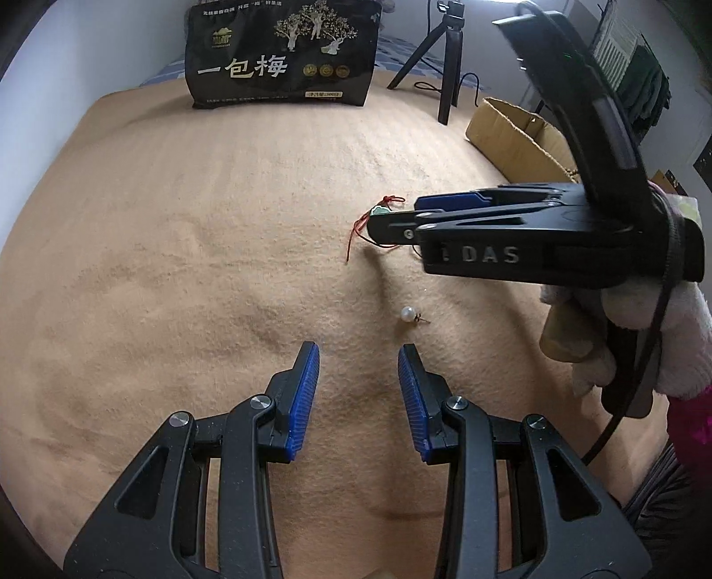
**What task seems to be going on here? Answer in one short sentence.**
Small jewellery-like items are being handled with hand-held grippers over a brown surface.

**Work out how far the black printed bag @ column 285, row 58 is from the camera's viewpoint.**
0.239 meters

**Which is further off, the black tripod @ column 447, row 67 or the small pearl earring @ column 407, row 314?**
The black tripod

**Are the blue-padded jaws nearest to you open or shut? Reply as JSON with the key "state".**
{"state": "open"}

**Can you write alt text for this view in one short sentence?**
A gloved hand holds a black gripper with a red-corded item at its tip, above a brown surface with a black printed bag at the back.

